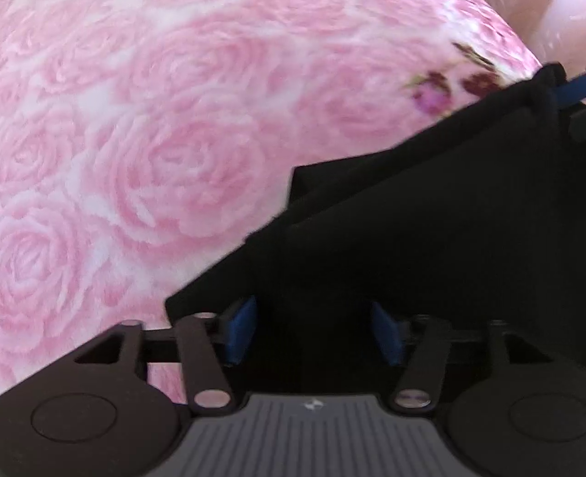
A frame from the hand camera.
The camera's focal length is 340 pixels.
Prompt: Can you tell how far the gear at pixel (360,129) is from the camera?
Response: I can't find the gear in this picture.

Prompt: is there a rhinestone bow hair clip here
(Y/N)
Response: N

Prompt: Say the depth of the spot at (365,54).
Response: Along the camera's viewing axis, the spot at (365,54) is 0.236 meters out.

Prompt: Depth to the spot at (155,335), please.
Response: The range from the camera to the spot at (155,335) is 0.094 meters.

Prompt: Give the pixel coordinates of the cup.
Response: I can't tell, because I don't see any cup.

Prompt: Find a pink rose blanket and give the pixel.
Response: (135,108)

